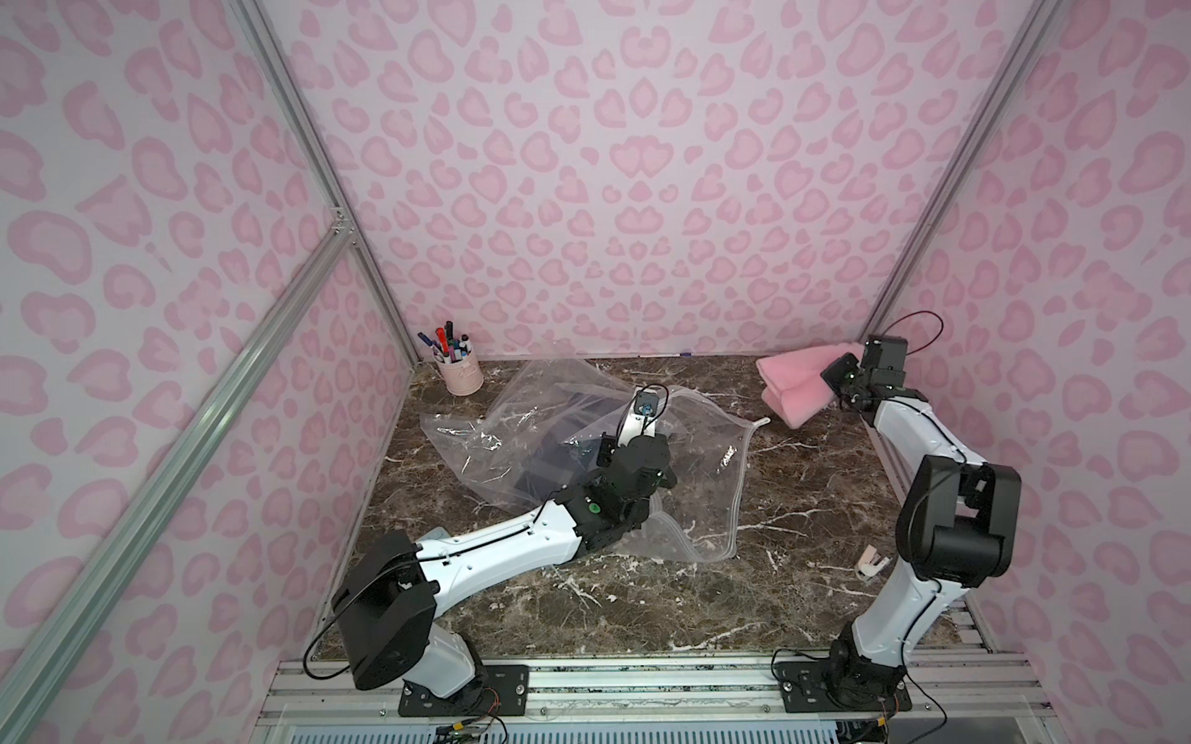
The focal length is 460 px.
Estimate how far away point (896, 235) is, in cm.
101.1
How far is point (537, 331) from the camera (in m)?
1.213
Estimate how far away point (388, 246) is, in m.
1.016
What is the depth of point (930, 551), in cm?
50.7
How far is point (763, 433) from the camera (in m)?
1.080
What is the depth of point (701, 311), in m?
1.173
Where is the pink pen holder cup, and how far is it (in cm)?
(466, 376), 110.4 cm
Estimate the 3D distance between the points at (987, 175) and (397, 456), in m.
1.301
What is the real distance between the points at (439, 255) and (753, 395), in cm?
81.1
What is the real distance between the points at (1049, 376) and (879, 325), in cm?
44.4
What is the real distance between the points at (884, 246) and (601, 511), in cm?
89.8
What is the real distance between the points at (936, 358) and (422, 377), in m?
1.204
